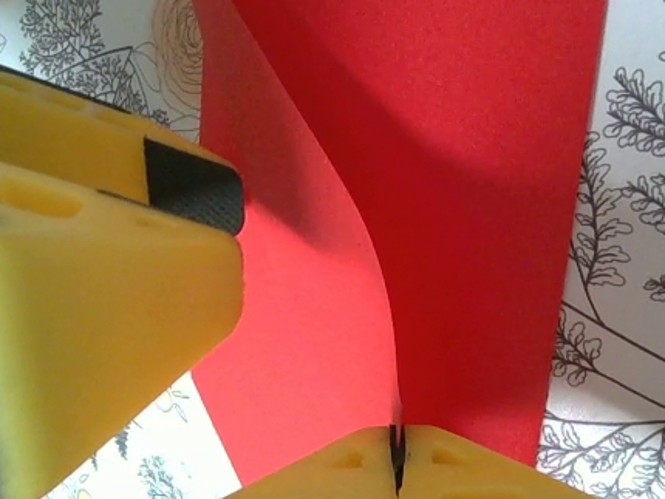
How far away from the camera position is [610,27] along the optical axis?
0.09m

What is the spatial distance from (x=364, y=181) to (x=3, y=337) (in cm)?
7.3

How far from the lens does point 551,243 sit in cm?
10.4

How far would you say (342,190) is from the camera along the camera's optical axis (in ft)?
0.41

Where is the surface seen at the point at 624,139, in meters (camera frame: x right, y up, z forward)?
(0.048, 0.018, 0.095)

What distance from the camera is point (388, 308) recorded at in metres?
0.12

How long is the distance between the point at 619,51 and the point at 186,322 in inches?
3.14

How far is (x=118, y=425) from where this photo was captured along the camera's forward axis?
8.1cm

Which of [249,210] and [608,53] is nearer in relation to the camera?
[608,53]

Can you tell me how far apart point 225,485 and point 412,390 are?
0.249 ft

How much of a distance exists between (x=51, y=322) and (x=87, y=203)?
0.72 inches

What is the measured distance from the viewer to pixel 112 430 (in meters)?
0.08

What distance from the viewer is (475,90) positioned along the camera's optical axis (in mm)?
107

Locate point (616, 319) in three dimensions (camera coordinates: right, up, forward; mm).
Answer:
(49, -12, 100)

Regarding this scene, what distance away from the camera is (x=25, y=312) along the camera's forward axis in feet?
0.22

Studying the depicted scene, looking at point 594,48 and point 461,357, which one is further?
point 461,357

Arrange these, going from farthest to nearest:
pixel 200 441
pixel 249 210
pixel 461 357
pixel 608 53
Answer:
pixel 200 441
pixel 249 210
pixel 461 357
pixel 608 53

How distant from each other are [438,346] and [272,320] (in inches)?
1.75

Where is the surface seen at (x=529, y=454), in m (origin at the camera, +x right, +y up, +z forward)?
(0.037, -0.039, 0.112)

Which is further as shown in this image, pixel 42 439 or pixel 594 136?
pixel 594 136

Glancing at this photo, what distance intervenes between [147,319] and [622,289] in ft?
0.25

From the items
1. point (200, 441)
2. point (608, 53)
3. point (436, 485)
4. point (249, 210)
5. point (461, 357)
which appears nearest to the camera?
point (436, 485)

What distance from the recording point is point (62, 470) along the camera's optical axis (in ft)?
0.25
